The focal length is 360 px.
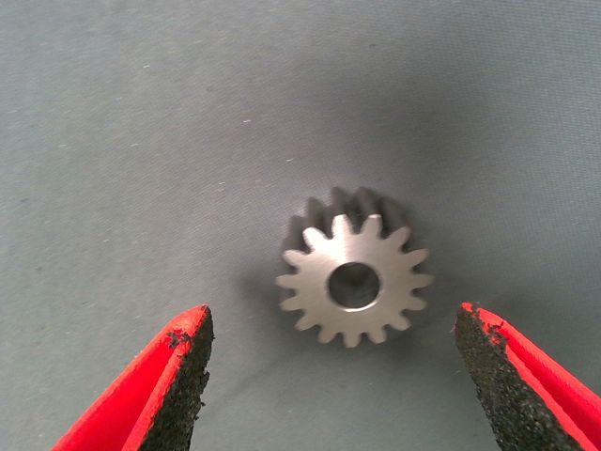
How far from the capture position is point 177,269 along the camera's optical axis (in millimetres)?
125

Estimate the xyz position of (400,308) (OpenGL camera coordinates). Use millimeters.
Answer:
(27, -21, -100)

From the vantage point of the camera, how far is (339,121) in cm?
10.5

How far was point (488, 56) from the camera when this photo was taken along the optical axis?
9.7 centimetres

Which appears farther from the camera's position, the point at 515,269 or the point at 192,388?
the point at 515,269

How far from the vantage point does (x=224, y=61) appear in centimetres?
9.9

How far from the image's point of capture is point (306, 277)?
0.097 m

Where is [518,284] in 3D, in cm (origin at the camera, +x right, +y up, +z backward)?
(7.4, -1.8, -12.4)

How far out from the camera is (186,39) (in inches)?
3.84

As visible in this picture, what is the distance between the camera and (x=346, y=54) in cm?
9.8

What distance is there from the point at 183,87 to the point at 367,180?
60mm

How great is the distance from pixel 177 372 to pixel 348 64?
0.087m

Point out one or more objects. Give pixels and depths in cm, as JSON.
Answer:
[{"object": "gear", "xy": [353, 277], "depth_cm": 11.3}]

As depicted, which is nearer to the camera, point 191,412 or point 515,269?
point 191,412

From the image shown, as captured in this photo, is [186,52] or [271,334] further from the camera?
[271,334]

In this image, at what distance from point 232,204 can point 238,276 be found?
26mm

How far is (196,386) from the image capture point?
0.081m

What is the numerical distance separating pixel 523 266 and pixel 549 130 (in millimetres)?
45
